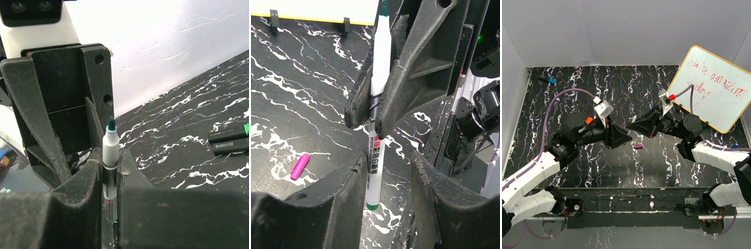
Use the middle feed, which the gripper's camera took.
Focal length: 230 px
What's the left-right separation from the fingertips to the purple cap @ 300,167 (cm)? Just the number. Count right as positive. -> -13.5
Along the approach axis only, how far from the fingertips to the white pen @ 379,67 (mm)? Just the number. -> 13
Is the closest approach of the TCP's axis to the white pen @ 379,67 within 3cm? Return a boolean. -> false
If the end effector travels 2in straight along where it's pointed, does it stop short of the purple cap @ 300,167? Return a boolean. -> true
